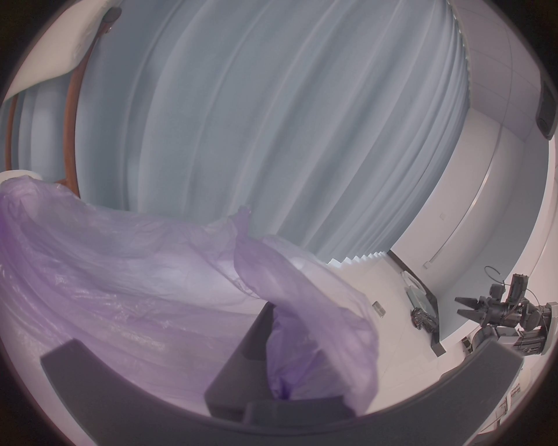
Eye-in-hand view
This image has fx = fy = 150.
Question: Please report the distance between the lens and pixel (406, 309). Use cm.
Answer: 98.4

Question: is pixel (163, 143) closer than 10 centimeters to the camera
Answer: no

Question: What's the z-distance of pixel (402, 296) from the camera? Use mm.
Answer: 1156

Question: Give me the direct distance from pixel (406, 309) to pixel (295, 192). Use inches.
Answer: 59.3

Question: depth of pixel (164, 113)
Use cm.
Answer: 19.5

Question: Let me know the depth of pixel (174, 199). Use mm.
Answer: 350

